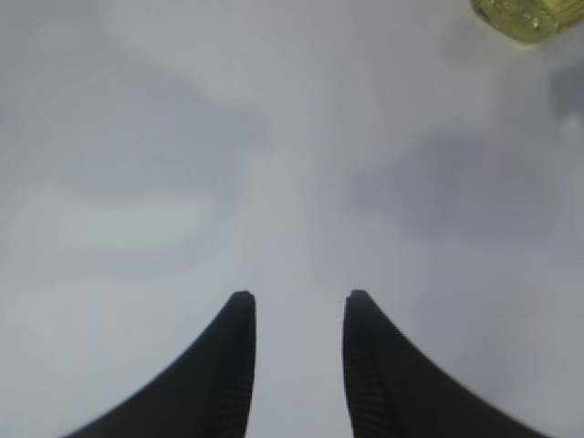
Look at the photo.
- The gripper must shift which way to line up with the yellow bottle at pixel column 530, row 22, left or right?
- Right.
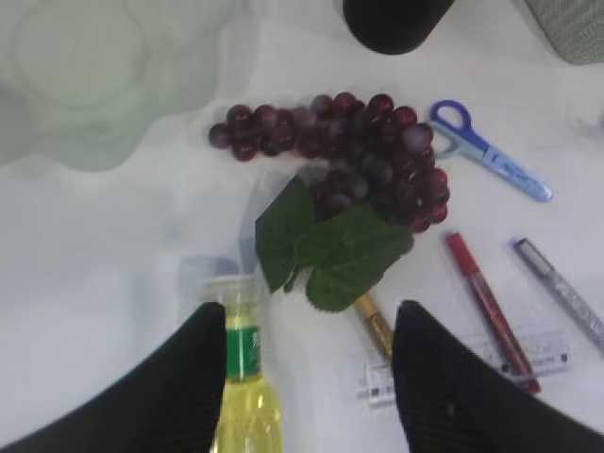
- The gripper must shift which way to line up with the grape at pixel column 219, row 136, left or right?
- Left.
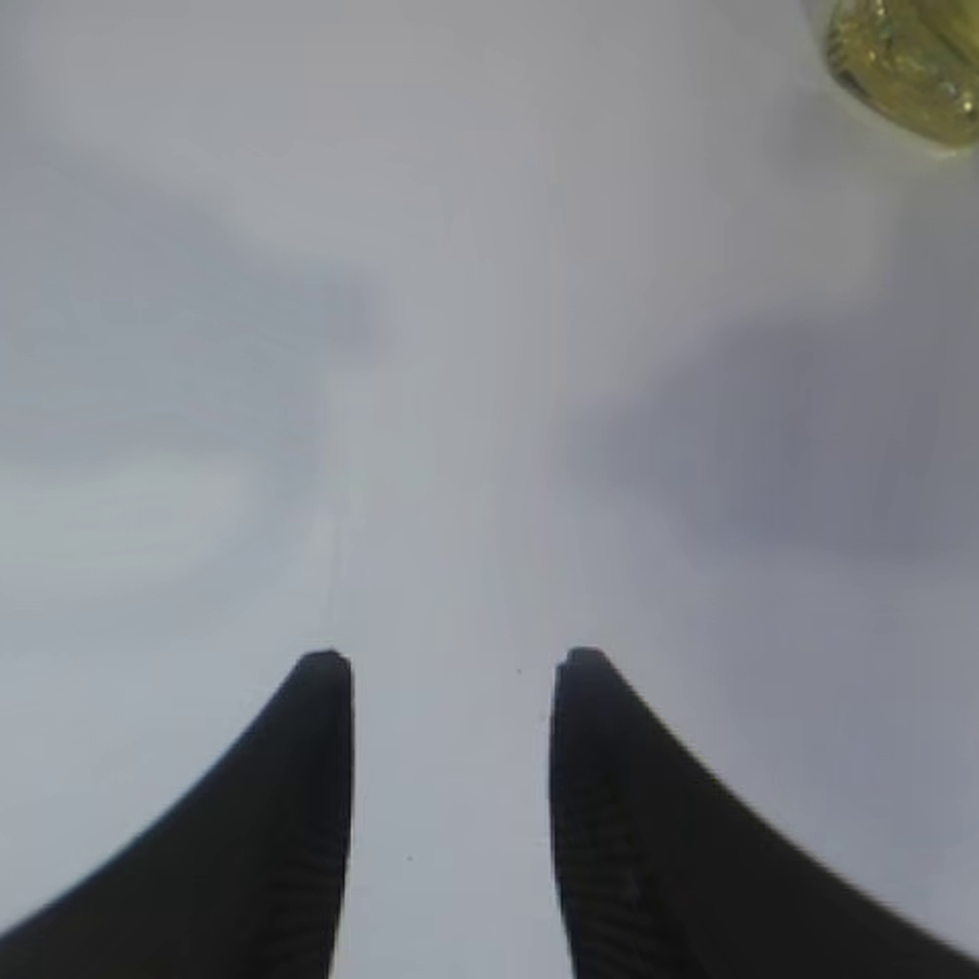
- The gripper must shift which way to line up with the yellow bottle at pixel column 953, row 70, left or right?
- Right.
